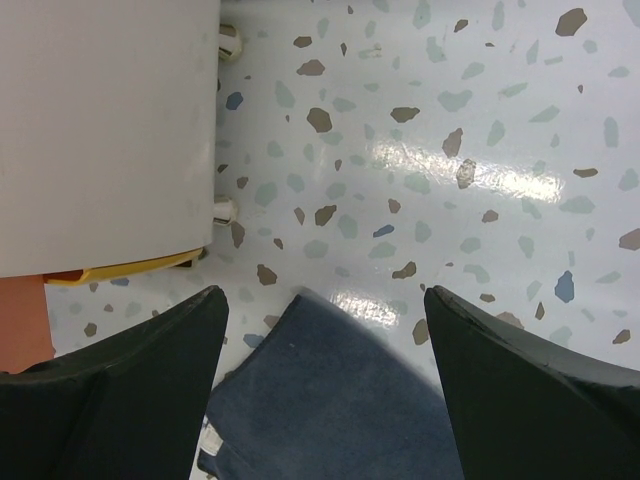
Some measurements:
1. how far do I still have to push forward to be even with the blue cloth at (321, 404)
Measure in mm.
20 mm
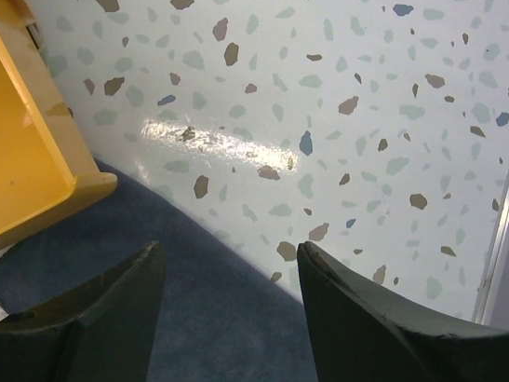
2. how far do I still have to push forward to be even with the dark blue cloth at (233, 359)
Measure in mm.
20 mm
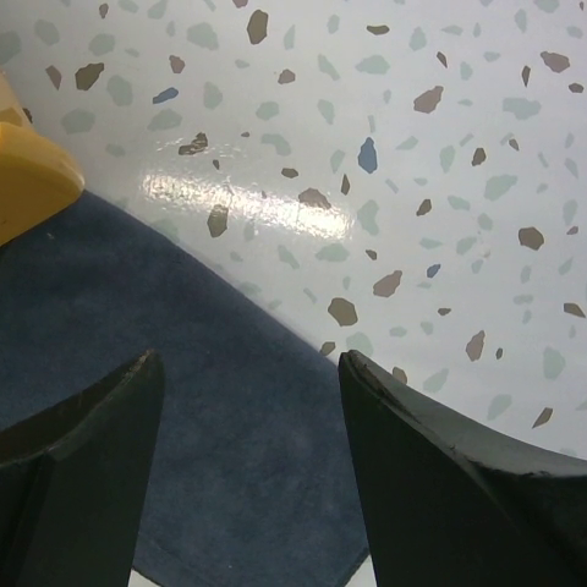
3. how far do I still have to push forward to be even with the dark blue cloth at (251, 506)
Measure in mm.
12 mm
